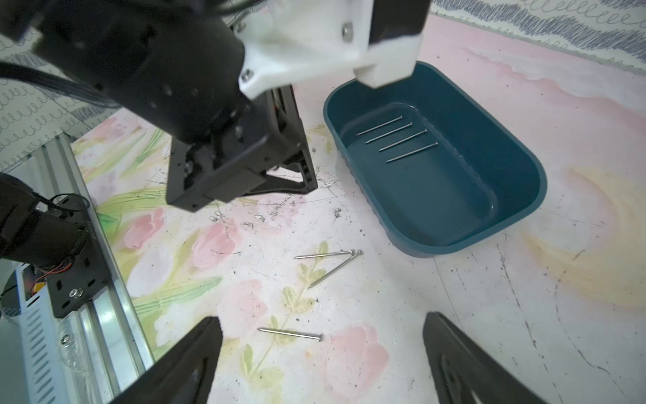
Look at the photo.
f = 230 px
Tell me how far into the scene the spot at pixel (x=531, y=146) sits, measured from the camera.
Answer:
~30.6 centimeters
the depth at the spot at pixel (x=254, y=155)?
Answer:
~9.6 centimeters
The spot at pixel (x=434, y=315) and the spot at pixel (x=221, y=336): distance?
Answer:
~8.9 centimeters
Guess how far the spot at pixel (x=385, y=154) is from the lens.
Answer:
~33.8 centimeters
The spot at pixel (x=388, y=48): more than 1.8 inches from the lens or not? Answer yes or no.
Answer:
yes
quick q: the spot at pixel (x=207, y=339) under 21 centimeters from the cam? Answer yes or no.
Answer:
yes
